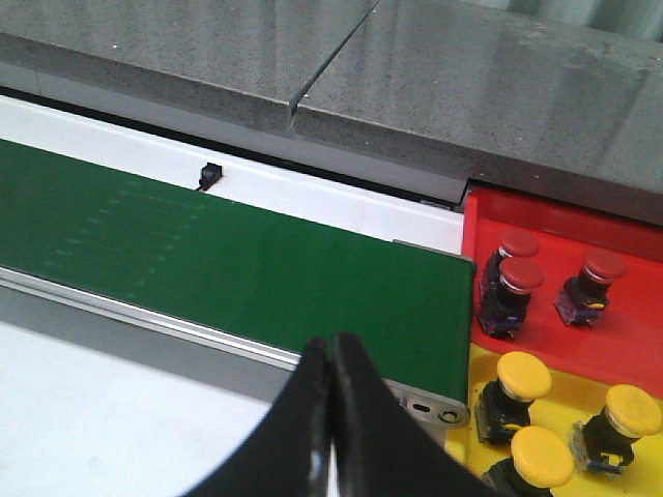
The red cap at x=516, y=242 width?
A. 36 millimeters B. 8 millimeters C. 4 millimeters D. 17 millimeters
A. 36 millimeters
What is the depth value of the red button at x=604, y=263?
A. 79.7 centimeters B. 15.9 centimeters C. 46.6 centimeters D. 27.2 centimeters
C. 46.6 centimeters
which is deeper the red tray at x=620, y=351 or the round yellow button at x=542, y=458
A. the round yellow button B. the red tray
B. the red tray
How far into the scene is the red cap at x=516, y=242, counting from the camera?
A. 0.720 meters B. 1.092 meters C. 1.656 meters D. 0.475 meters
D. 0.475 meters
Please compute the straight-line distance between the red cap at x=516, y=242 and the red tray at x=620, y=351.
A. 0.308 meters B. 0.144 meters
B. 0.144 meters
